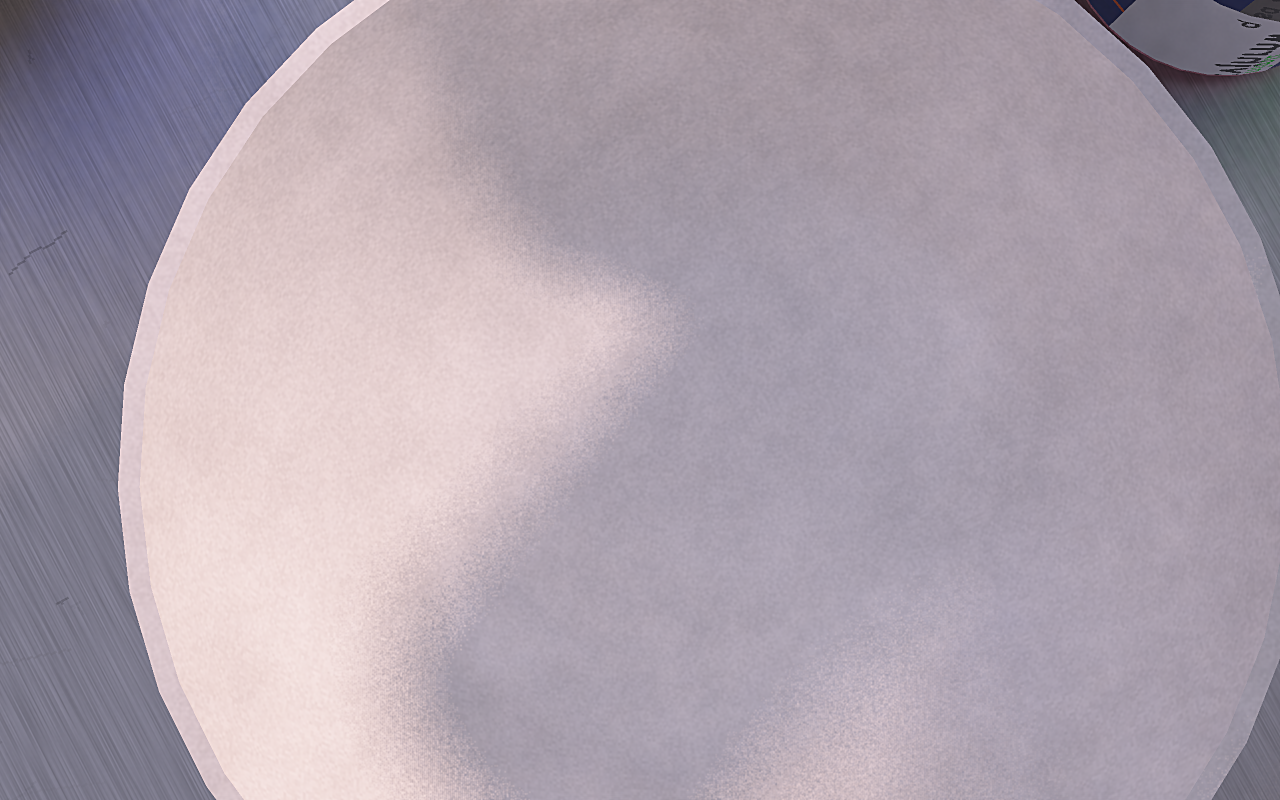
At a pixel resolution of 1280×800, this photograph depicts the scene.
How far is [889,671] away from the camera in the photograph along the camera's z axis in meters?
0.268

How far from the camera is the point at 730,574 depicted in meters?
0.271

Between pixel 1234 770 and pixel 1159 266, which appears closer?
pixel 1159 266

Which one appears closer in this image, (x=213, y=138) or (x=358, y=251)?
(x=358, y=251)

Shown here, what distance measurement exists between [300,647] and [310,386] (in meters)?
0.040

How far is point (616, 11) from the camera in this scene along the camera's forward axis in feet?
0.814

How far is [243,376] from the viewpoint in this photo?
0.802ft

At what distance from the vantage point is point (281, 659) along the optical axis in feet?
0.799

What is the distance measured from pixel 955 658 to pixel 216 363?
0.407 feet

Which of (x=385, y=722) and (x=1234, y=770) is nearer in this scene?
(x=385, y=722)

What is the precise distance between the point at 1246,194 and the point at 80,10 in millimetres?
200

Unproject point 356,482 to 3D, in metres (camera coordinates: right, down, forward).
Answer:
(-0.045, 0.013, 0.262)

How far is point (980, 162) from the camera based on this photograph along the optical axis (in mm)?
255

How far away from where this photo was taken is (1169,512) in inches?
9.65

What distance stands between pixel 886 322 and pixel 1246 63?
7.1 centimetres

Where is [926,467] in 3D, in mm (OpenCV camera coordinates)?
(47, 11, 271)

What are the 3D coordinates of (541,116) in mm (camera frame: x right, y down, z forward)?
(-15, -45, 259)

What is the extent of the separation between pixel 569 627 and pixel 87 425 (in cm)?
8.8

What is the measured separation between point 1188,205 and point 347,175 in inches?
4.82

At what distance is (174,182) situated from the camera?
0.278 m

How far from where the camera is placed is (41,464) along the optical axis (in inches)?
10.86
